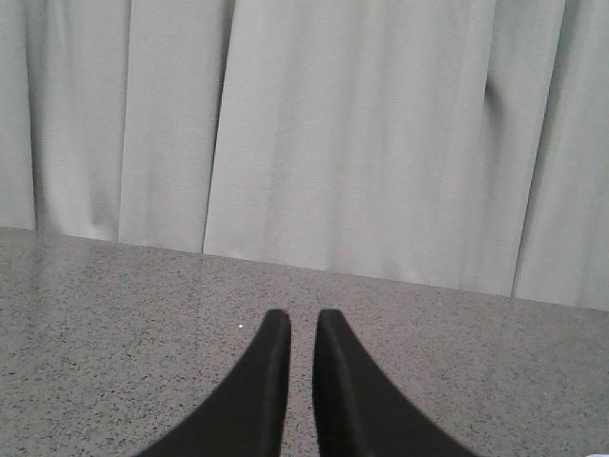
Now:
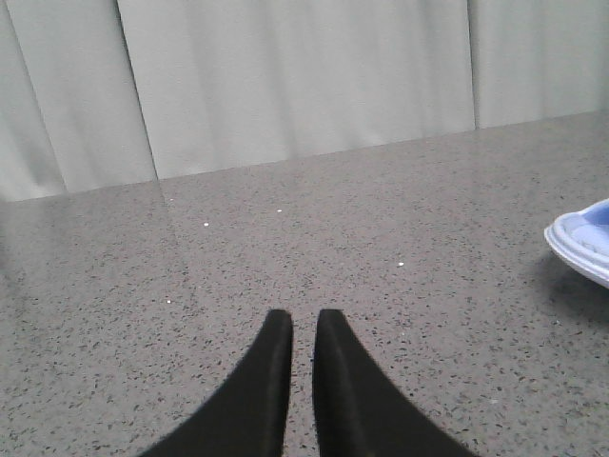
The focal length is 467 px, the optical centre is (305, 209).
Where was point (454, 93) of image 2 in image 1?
[498, 258]
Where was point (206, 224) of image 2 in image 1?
[240, 325]
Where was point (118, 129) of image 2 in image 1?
[183, 200]
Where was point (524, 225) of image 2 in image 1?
[546, 438]
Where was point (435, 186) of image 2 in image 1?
[464, 356]
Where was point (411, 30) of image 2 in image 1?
[473, 192]
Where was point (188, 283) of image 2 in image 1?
hidden
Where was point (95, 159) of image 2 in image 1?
[153, 219]
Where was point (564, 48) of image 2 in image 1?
out of view
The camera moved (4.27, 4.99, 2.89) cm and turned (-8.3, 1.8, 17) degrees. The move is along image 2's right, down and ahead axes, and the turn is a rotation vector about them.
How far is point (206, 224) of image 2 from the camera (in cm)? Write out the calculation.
In image 1: (240, 325)
Lens distortion: small
Corrected for the turn = (240, 325) rotated by (8.3, -1.8, -17) degrees = (253, 272)
Disparity in y = 272 - 224 = 48 px
Pixels from centre = 272 - 209 = 63 px
Depth = (focal length * move down - pixels from centre * move ahead) / disparity = (467 * 4.99 - 63 * 2.89) / 48 = (2330.33 - 182.07) / 48 = 2148.26 / 48 = 44.8 cm
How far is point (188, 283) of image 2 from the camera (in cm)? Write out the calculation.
In image 1: hidden, so can't triangulate
Estimated depth ~ 35.0 cm
